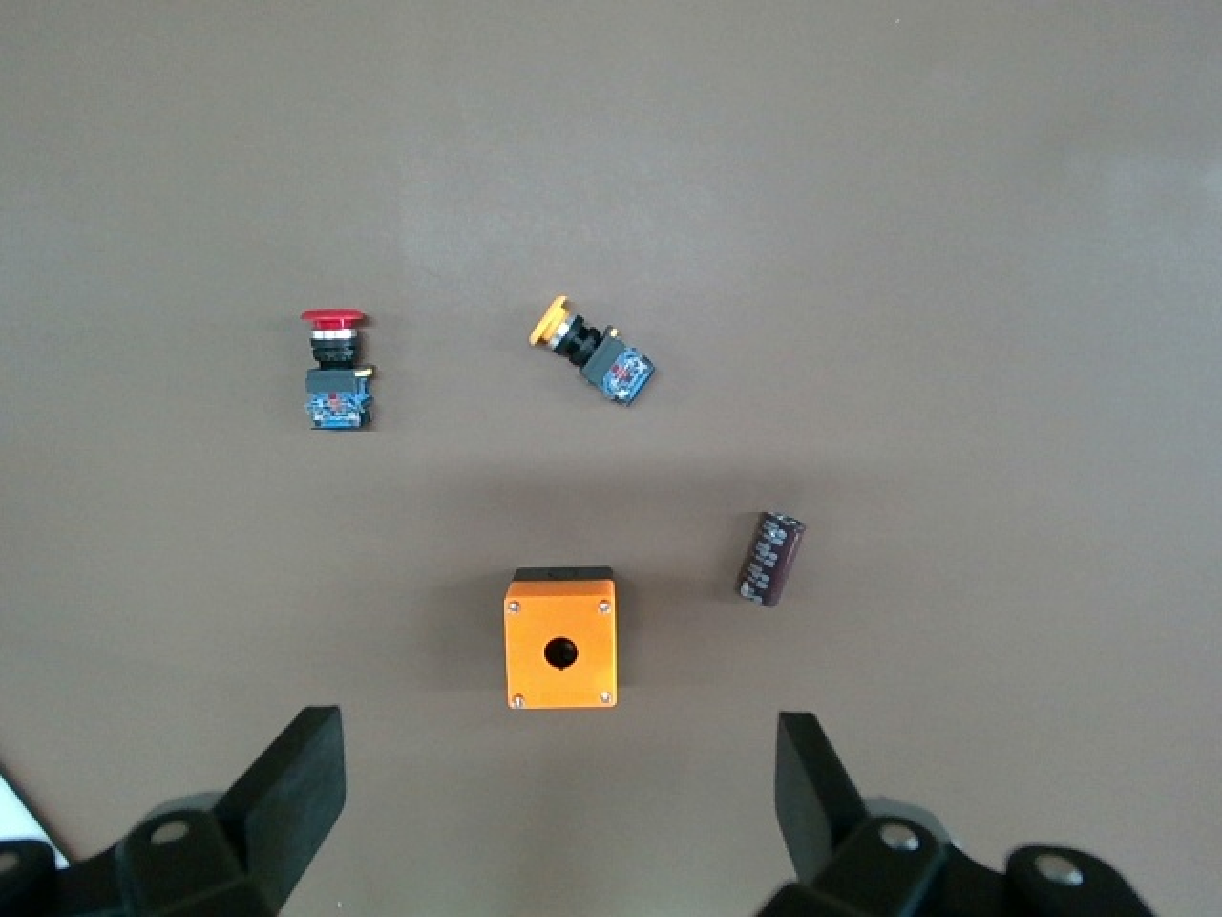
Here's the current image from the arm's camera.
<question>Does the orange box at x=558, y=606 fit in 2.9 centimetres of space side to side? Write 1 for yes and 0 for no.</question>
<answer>0</answer>
